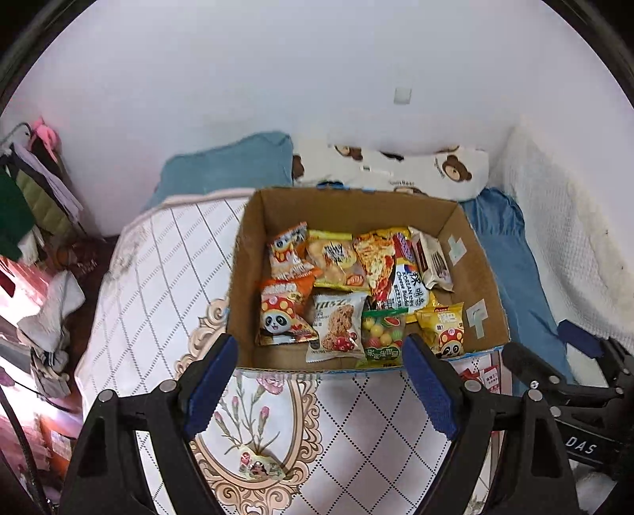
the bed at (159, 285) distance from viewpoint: 34.2 centimeters.
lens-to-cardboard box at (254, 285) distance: 31.6 centimeters.
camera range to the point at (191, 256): 37.2 centimeters.
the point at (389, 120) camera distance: 94.1 centimeters.
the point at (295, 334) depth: 28.8 centimeters.
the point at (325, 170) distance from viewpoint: 98.5 centimeters.
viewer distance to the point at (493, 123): 84.9 centimeters.
